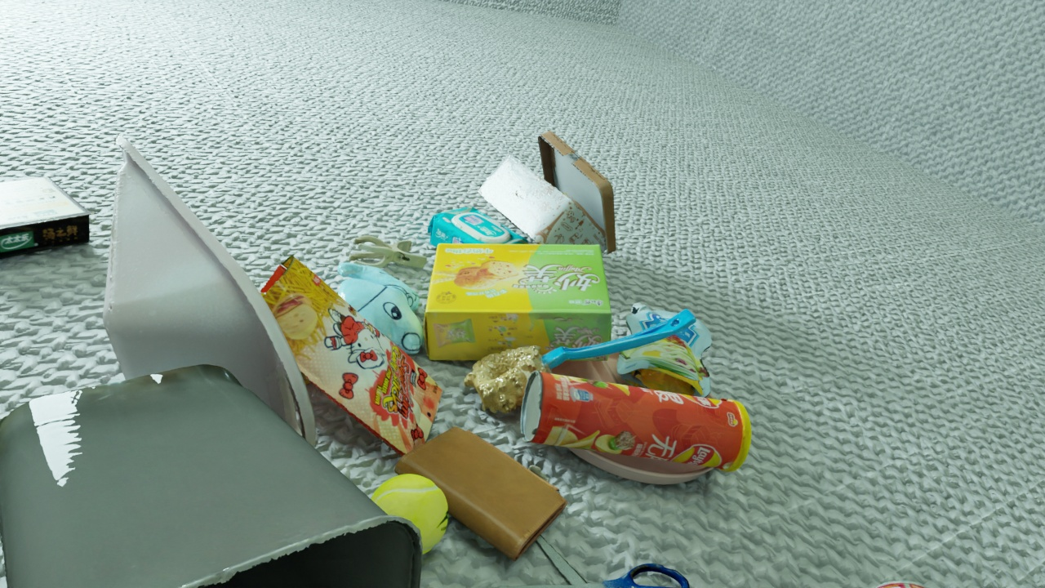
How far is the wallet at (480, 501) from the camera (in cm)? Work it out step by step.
Edge pixels: (418, 446), (542, 533)
True size across the line of sight ≈ 13.6 cm
Size in the image = sqrt((542 - 418)^2 + (533 - 446)^2) = 151 px
Focal length ≈ 750 px
Depth = focal length * true size / size in the image = 750 * 13.6 / 151 = 67.5 cm
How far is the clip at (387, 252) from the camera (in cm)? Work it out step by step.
Edge pixels: (351, 253), (426, 262)
True size across the line of sight ≈ 10.1 cm
Size in the image = sqrt((426 - 351)^2 + (262 - 253)^2) = 76 px
Depth = focal length * true size / size in the image = 750 * 10.1 / 76 = 99.7 cm
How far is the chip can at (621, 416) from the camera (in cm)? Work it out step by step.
Edge pixels: (522, 404), (750, 439)
True size across the line of sight ≈ 22.5 cm
Size in the image = sqrt((750 - 522)^2 + (439 - 404)^2) = 231 px
Depth = focal length * true size / size in the image = 750 * 22.5 / 231 = 73.1 cm
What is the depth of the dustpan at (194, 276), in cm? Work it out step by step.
Edge pixels: (113, 203), (312, 444)
True size across the line of sight ≈ 27.1 cm
Size in the image = sqrt((312 - 113)^2 + (444 - 203)^2) = 313 px
Depth = focal length * true size / size in the image = 750 * 27.1 / 313 = 64.9 cm
